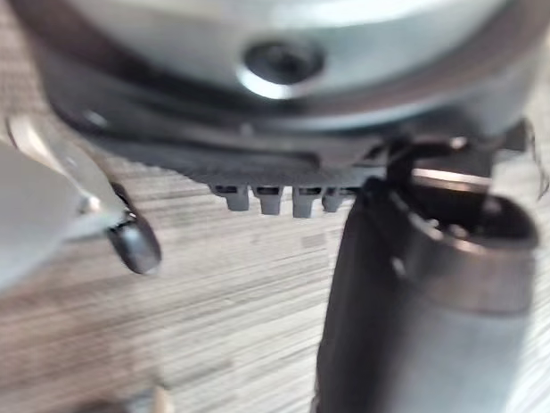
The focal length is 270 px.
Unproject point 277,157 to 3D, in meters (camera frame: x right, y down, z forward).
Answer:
(0.001, -0.012, 0.066)

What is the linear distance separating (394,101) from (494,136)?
0.023m

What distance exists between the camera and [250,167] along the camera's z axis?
0.245 feet

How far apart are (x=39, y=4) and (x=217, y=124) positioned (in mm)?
33

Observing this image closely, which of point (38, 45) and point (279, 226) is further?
point (279, 226)

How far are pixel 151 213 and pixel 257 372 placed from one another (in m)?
0.435

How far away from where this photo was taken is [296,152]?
63 millimetres

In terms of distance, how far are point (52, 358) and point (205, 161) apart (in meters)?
0.651

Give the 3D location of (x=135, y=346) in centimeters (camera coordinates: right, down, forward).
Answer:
(-27.8, 28.1, 53.9)

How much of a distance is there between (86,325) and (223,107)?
2.068ft

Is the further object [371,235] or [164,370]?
[164,370]

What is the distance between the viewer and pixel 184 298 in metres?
0.574

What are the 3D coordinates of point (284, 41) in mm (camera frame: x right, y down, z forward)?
(2, -28, 47)

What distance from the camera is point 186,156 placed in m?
0.069

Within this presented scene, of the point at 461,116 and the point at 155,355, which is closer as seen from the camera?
the point at 461,116

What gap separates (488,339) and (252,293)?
24.23 inches

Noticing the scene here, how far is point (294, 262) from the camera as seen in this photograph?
668mm

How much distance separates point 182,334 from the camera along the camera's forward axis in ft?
1.864

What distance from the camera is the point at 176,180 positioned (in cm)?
58.5

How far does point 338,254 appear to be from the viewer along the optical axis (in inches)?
2.73

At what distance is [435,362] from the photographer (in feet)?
0.152
